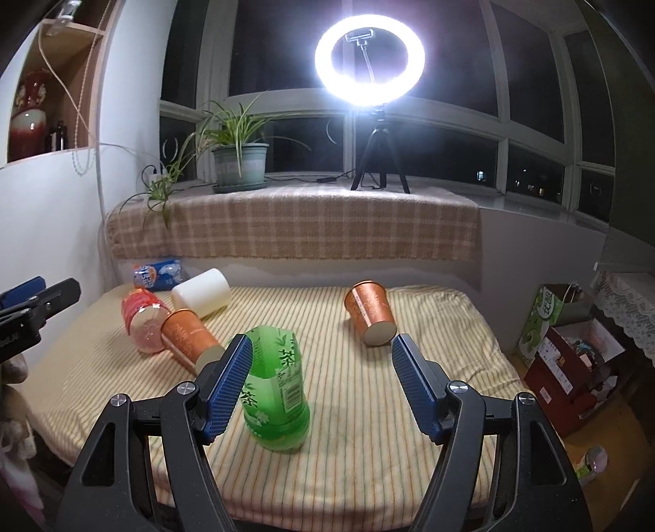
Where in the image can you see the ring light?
(369, 61)

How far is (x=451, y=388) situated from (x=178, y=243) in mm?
581

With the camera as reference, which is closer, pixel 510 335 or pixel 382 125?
pixel 382 125

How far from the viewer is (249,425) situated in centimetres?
19.1

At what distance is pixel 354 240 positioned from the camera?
1.607 feet

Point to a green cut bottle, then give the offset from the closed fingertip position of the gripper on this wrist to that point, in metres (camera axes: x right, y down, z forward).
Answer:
[276, 389], offset (-0.035, 0.049, 0.037)

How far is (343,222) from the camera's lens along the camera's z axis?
1.564ft

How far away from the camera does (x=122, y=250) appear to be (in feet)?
1.684

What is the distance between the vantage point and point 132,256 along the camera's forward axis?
52.1cm

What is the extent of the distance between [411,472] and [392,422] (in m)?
0.066

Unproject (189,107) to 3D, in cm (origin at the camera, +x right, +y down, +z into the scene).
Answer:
(-65.1, -79.8, 90.3)

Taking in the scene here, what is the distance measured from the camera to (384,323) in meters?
0.329

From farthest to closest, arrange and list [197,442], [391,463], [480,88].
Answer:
[480,88]
[391,463]
[197,442]

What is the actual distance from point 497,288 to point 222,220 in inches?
26.60

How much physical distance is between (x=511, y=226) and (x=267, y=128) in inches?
44.38

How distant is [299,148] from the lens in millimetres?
1130

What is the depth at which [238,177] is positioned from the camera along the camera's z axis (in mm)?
538

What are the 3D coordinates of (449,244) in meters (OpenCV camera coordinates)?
(0.265, -0.056, 0.483)

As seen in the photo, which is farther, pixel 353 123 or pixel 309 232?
pixel 353 123
